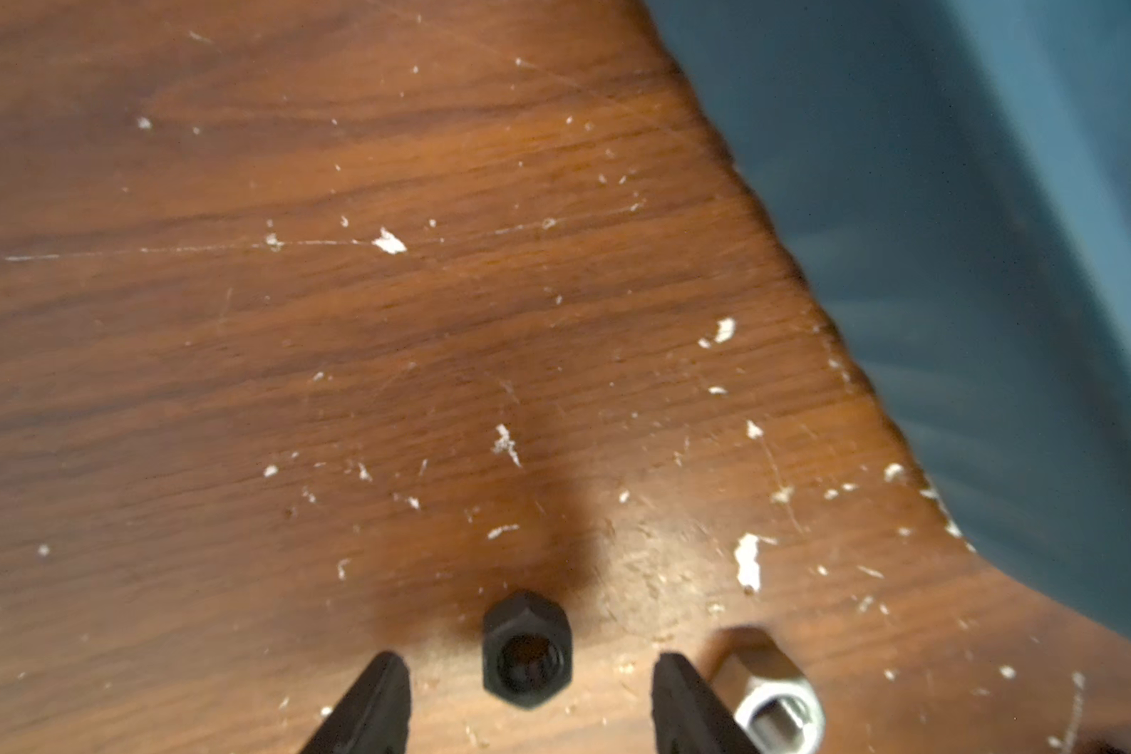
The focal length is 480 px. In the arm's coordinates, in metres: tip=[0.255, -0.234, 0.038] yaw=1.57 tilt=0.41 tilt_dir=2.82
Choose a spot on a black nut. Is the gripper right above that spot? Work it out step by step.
Black nut: at (526, 673)
Going straight down, the gripper lands at: (518, 629)
Offset right in the image ≈ 0.002 m
Offset up in the image ≈ -0.012 m
Image right, in the arm's axes = (cos(yaw), sin(yaw)) = (cos(1.57), sin(1.57)) = (0.001, 1.000)
Image up, in the arm's axes = (-sin(yaw), cos(yaw)) = (-1.000, 0.001)
Move = offset right × image right + offset up × image up = 0.002 × (0.001, 1.000) + (-0.012) × (-1.000, 0.001) = (0.012, 0.002) m
New position = tip + move = (0.255, -0.234) + (0.012, 0.002) = (0.267, -0.232) m
Length of the move = √(0.012² + 0.002²) = 0.012 m
Lined up (within 0.02 m)? 0.012 < 0.02, so yes
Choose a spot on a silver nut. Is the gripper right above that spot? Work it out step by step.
Silver nut: at (775, 718)
Going straight down, the gripper lands at: (518, 629)
Offset right in the image ≈ 0.065 m
Offset up in the image ≈ -0.028 m
Image right, in the arm's axes = (cos(yaw), sin(yaw)) = (cos(1.57), sin(1.57)) = (0.001, 1.000)
Image up, in the arm's axes = (-sin(yaw), cos(yaw)) = (-1.000, 0.001)
Move = offset right × image right + offset up × image up = 0.065 × (0.001, 1.000) + (-0.028) × (-1.000, 0.001) = (0.028, 0.065) m
New position = tip + move = (0.255, -0.234) + (0.028, 0.065) = (0.283, -0.169) m
Length of the move = √(0.028² + 0.065²) = 0.071 m
Lined up (within 0.02 m)? 0.071 ≥ 0.02, so no
